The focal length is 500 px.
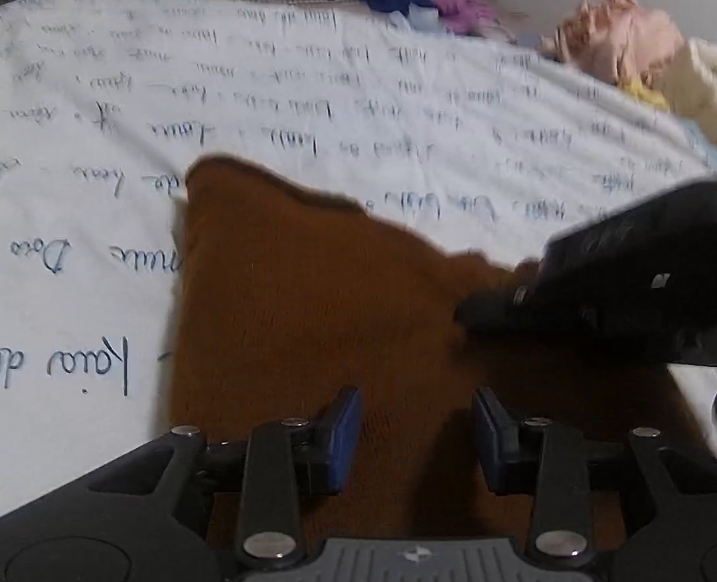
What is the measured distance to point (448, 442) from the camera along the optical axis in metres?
0.159

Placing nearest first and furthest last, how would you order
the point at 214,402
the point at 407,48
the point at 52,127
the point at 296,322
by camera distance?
the point at 214,402
the point at 296,322
the point at 52,127
the point at 407,48

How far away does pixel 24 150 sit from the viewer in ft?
0.804

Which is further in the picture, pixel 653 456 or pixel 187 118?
pixel 187 118

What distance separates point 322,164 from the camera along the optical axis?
319 mm

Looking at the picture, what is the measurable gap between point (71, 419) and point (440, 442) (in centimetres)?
13.3

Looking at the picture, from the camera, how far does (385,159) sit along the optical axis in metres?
0.343

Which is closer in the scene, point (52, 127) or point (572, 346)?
point (572, 346)

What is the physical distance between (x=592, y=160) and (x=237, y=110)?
0.328 metres

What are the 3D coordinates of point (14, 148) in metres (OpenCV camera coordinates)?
(-0.216, -0.084, 0.244)

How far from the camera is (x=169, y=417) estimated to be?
16.9 cm

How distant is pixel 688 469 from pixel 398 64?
0.492m

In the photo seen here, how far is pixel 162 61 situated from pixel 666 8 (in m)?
2.219

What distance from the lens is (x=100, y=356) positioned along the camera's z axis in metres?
0.178

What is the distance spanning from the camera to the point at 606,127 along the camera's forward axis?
502 millimetres

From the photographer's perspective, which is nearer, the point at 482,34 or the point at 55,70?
the point at 55,70

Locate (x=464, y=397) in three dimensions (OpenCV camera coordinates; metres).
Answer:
(0.038, 0.038, 0.173)

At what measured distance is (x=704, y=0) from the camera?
147.6cm

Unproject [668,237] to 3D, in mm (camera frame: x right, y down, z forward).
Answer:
(87, -15, 119)

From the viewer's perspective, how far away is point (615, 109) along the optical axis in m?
0.565

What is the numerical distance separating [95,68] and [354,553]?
0.410 metres

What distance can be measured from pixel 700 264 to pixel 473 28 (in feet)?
3.588

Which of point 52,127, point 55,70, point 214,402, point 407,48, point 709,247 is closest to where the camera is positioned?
point 709,247
